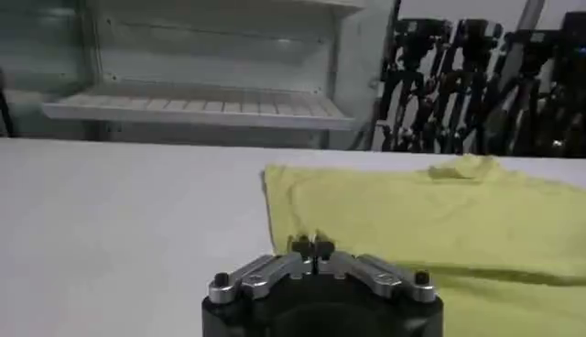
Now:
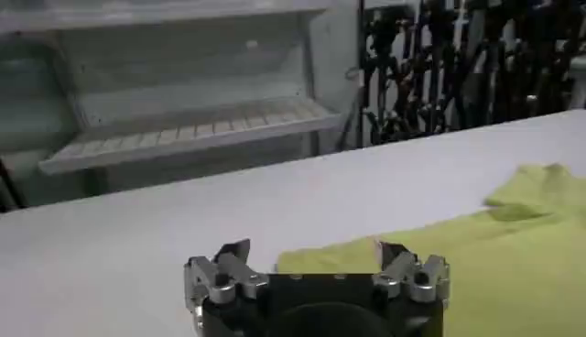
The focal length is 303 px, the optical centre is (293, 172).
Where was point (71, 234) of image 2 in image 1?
[37, 171]
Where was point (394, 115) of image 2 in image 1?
[409, 133]
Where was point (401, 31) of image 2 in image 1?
[434, 48]
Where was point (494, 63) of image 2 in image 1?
[525, 101]
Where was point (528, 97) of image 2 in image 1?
[554, 142]
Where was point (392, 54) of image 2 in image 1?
[419, 70]
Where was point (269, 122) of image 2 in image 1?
[282, 112]
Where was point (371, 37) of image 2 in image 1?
[401, 48]
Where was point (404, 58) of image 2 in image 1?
[431, 75]
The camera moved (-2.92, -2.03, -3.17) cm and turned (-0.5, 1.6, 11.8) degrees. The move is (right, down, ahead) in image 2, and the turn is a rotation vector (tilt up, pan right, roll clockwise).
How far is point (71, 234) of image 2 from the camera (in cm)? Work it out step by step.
Match in image 1: (37, 171)
Lens distortion: small
With the camera's turn undone = (37, 171) rotated by (0.5, -1.6, -11.8) degrees = (27, 223)
Parallax in x = 27 - 71 = -44 px
Pixels from centre = 27 - 293 = -266 px
Depth = (focal length · move right - pixels from centre · move ahead) / parallax = (303 · (-2.92) - (-266) · (-3.17)) / (-44) = (-884.76 - 843.22) / (-44) = -1727.98 / (-44) = 39.3 cm
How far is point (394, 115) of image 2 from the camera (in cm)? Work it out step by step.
Match in image 1: (409, 133)
Lens distortion: small
With the camera's turn undone = (409, 133) rotated by (0.5, -1.6, -11.8) degrees = (389, 109)
Parallax in y = 109 - 115 = -6 px, too small to triangulate
Depth by eye ≈ 114.6 cm
